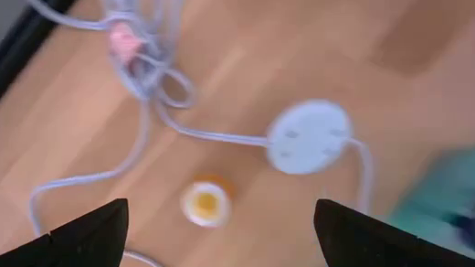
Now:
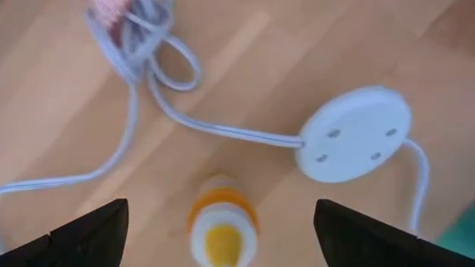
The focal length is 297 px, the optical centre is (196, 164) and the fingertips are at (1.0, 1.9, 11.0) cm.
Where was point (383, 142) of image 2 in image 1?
[330, 140]
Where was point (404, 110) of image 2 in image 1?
[341, 115]
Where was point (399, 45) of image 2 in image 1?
[343, 68]
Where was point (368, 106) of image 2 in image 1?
[313, 113]
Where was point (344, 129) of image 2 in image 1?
[299, 131]
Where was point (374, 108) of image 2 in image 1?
[318, 115]
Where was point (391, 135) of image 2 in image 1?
[335, 135]
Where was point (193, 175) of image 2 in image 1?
[191, 172]
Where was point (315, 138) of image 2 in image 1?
[279, 138]
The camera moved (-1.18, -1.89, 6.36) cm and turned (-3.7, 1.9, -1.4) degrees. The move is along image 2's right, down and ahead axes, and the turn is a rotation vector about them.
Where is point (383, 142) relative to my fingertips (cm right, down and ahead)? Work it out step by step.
Same point in image 1: (330, 140)
Lens distortion: small
With the camera's turn undone = (330, 140) rotated by (3.7, -1.9, 1.4) degrees = (320, 124)
Parallax in x = 320 − 383 = -63 px
Pixels from centre = 320 − 196 = 124 px
Depth = (focal length × move right − pixels from centre × move ahead) / parallax = (297 × (-1.18) − 124 × 6.36) / (-63) = (-350.46 − 788.64) / (-63) = -1139.1 / (-63) = 18.1 cm
Right of the camera = (x − centre x) × depth / focal length = (383 − 196) × 18.1 / 297 = 11.4 cm
Down from the camera = (y − centre y) × depth / focal length = (142 − 164) × 18.1 / 297 = -1.3 cm
Offset = (right, down, depth) − fingertips = (11.4, -1.3, 18.1) − (1.0, 1.9, 11.0) = (10.4, -3.2, 7.1) cm
Would the fingertips close on that exact spot? no
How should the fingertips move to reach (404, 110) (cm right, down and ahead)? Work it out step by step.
Same point in image 1: (341, 115)
Lens distortion: small
With the camera's turn undone = (341, 115) rotated by (3.7, -1.9, 1.4) degrees = (332, 99)
Parallax in x = 332 − 404 = -72 px
Pixels from centre = 332 − 196 = 136 px
Depth = (focal length × move right − pixels from centre × move ahead) / parallax = (297 × (-1.18) − 136 × 6.36) / (-72) = (-350.46 − 864.96) / (-72) = -1215.42 / (-72) = 16.9 cm
Right of the camera ≈ 12.0 cm
Down from the camera ≈ -3.1 cm
Offset = (right, down, depth) − fingertips = (12.0, -3.1, 16.9) − (1.0, 1.9, 11.0) = (11.0, -5.0, 5.9) cm
Would the fingertips close on that exact spot? no
